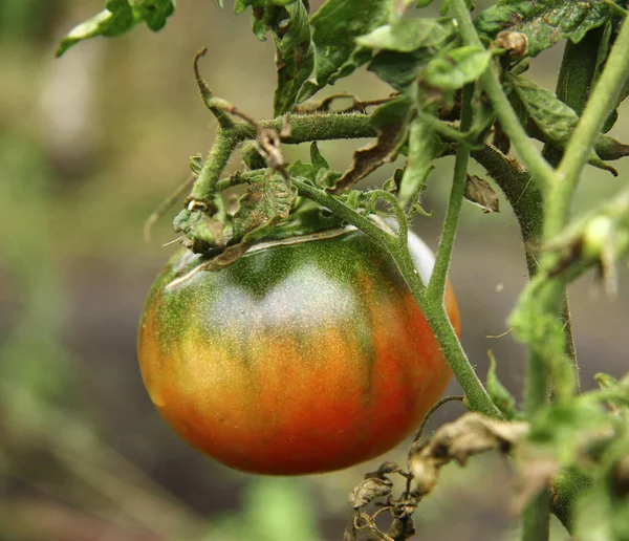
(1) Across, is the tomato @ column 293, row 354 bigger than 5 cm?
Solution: Yes
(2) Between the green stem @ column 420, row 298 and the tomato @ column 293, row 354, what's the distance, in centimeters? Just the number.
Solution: 4.4
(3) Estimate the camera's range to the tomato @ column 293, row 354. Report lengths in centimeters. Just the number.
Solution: 32.6
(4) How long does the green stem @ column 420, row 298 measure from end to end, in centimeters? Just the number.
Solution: 7.2
